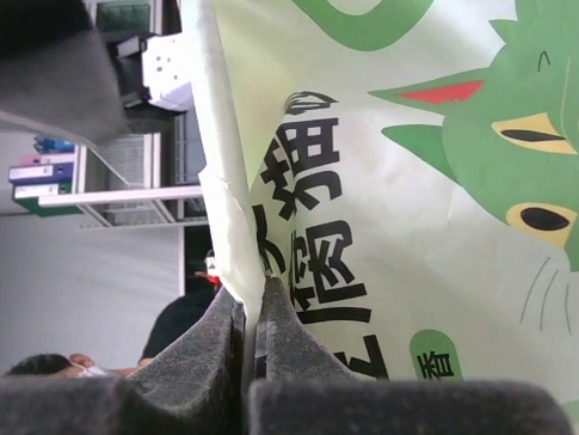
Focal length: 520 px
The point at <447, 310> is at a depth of 179 mm.
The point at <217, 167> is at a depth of 131 mm.
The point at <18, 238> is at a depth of 2863 mm.
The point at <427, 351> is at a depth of 173 mm.
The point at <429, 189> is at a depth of 192 mm.
